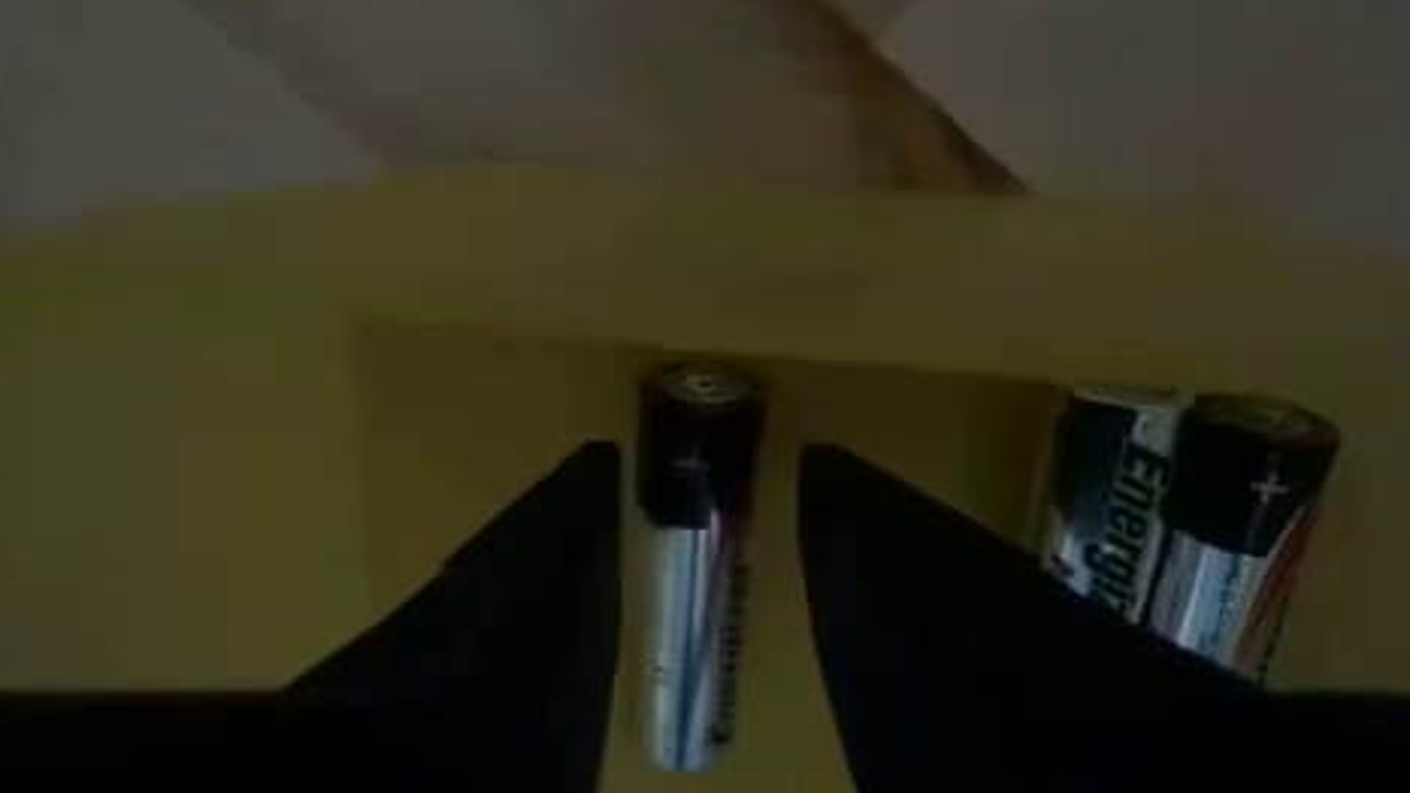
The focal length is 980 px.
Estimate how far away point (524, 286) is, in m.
0.111
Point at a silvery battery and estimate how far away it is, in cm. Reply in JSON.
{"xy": [691, 558], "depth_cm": 10.4}
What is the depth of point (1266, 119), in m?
0.099
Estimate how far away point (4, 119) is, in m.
0.124
